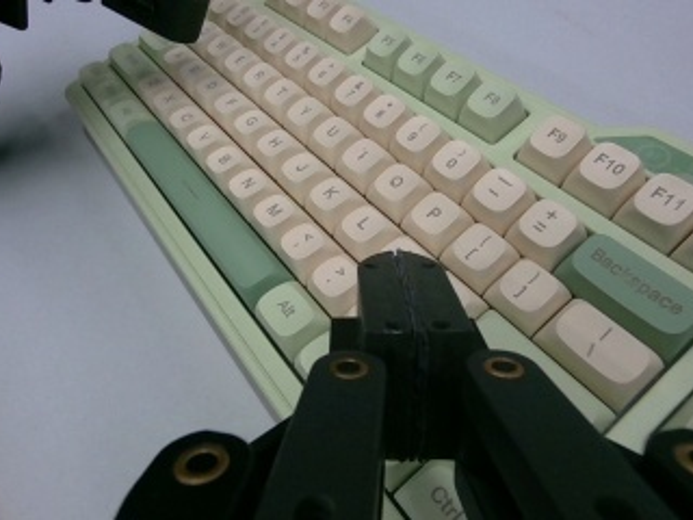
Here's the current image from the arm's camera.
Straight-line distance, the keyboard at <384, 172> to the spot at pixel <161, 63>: fifteen centimetres.
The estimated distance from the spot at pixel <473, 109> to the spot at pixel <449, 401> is twelve centimetres.
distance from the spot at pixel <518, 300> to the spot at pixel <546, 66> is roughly fifteen centimetres
